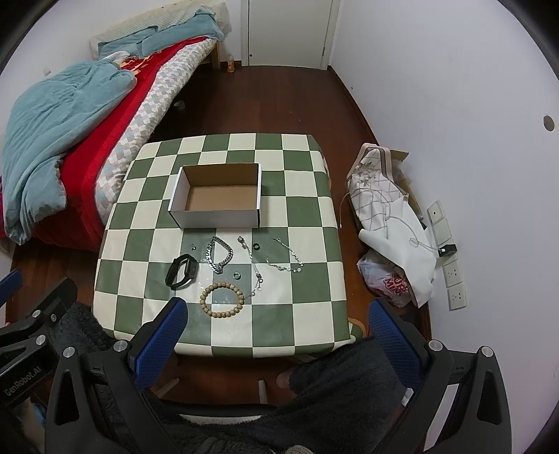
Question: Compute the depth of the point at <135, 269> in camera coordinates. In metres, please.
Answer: The z-distance from the camera to the point at <135, 269> is 0.394 metres.

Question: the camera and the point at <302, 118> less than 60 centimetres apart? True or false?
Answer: false

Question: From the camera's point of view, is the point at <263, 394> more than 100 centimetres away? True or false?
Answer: false

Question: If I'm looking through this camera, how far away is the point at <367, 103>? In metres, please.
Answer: The point at <367, 103> lies at roughly 1.226 metres from the camera.

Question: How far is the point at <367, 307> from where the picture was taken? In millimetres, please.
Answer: The camera sees the point at <367, 307> at a depth of 812 millimetres.

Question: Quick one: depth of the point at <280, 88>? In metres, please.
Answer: The point at <280, 88> has a depth from the camera of 1.535 metres.

